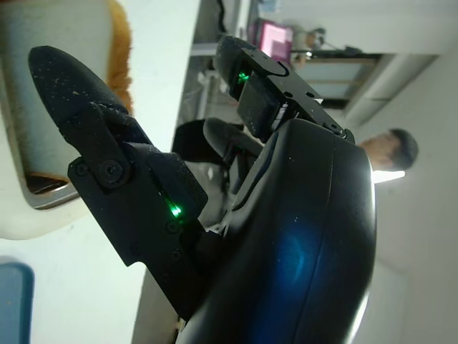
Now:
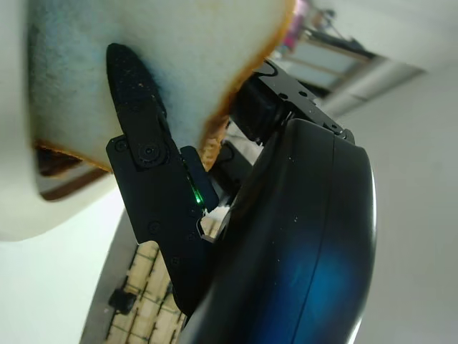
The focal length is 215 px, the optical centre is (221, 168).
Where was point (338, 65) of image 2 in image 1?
[347, 74]
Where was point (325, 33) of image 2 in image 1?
[320, 50]
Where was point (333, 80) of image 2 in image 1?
[347, 89]
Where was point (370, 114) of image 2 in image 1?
[396, 111]
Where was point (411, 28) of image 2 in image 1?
[408, 20]
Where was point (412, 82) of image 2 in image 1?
[430, 68]
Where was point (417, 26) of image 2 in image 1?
[415, 17]
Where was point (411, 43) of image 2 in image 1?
[414, 33]
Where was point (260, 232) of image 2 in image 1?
on the gripper
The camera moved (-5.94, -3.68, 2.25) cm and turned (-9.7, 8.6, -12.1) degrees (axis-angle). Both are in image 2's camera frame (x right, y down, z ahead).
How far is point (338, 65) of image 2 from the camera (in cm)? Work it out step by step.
In image 1: (347, 74)
Lens distortion: small
Without the rotation = (347, 74) rotated by (9.7, -8.6, 12.1) degrees = (335, 63)
Shift in x = 335 - 338 = -3 px, too small to triangulate
Depth ~ 388.8 cm
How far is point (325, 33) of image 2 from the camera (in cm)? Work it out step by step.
In image 1: (320, 50)
Lens distortion: small
Without the rotation = (320, 50) rotated by (9.7, -8.6, 12.1) degrees = (318, 30)
Shift in x = 318 - 325 = -7 px, too small to triangulate
Depth ~ 347.0 cm
